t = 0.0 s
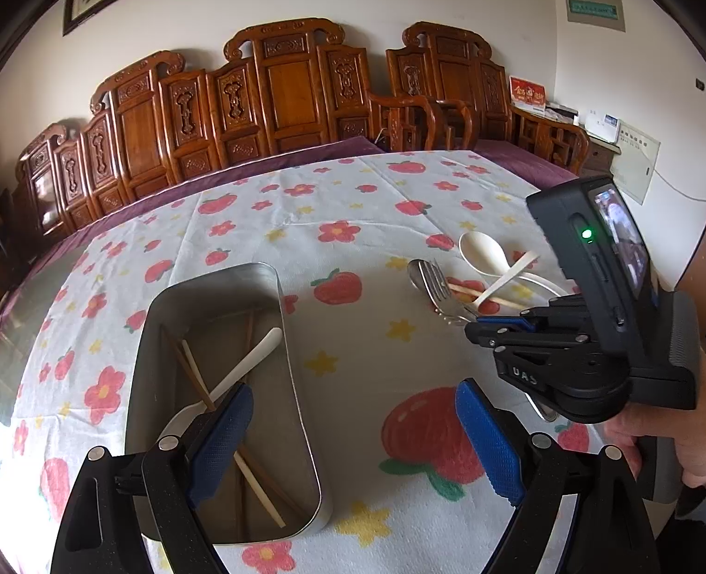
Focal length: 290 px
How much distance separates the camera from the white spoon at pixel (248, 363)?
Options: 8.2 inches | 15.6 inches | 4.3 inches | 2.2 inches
8.2 inches
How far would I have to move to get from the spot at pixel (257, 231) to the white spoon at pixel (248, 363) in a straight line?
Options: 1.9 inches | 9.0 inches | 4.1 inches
9.0 inches
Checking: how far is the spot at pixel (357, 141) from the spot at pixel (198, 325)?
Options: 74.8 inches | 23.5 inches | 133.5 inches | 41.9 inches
41.9 inches
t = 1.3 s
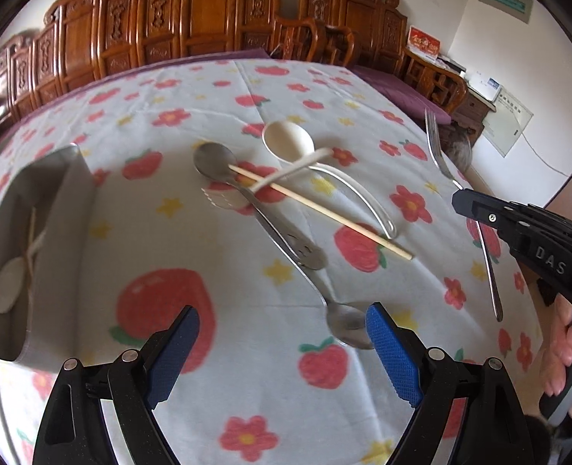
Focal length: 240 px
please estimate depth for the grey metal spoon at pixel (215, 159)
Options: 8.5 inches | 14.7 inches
8.5 inches
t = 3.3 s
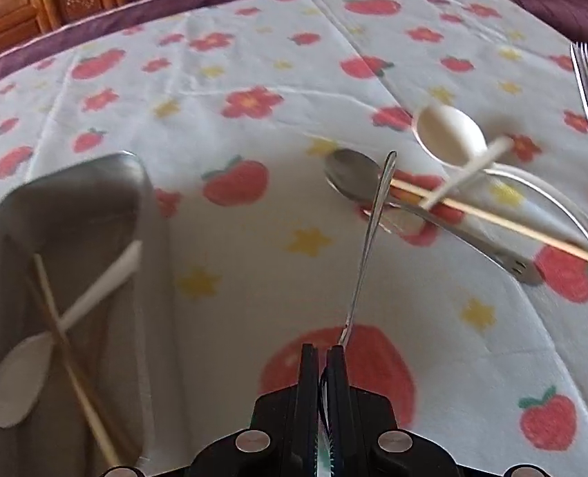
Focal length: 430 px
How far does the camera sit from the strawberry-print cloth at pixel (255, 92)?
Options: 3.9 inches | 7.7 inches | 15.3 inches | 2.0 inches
15.3 inches
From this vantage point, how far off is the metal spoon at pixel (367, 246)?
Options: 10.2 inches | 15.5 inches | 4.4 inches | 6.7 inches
10.2 inches
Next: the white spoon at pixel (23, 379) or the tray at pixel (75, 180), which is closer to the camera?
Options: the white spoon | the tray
the white spoon
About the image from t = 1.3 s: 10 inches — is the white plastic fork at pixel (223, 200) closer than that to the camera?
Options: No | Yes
Yes
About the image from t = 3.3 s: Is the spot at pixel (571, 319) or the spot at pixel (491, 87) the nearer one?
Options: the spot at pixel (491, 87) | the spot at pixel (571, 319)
the spot at pixel (571, 319)
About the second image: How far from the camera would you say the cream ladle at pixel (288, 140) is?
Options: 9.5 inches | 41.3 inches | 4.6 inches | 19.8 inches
9.5 inches
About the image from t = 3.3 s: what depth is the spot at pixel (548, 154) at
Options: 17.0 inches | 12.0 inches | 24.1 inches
12.0 inches
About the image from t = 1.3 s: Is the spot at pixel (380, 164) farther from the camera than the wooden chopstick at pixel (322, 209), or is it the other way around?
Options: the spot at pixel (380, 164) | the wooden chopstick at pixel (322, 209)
the spot at pixel (380, 164)
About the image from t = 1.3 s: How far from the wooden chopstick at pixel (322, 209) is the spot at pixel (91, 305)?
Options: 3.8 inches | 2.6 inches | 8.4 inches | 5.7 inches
8.4 inches
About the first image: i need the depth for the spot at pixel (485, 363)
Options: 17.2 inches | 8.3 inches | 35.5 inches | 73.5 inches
8.3 inches
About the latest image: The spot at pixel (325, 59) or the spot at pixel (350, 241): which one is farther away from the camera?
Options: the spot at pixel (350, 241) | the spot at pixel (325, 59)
the spot at pixel (325, 59)
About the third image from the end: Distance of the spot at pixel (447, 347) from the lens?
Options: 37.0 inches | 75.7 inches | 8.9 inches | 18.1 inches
8.9 inches
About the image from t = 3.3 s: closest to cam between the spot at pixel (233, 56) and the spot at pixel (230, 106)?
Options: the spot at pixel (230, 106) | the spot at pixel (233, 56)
the spot at pixel (230, 106)
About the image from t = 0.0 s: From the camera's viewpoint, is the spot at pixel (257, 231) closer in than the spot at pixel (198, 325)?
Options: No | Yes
No
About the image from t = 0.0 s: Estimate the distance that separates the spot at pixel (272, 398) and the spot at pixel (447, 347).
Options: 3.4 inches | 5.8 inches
5.8 inches
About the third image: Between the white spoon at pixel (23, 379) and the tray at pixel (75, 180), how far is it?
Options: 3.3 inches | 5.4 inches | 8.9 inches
5.4 inches
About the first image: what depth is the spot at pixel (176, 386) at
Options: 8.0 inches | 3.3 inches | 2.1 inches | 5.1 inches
8.0 inches
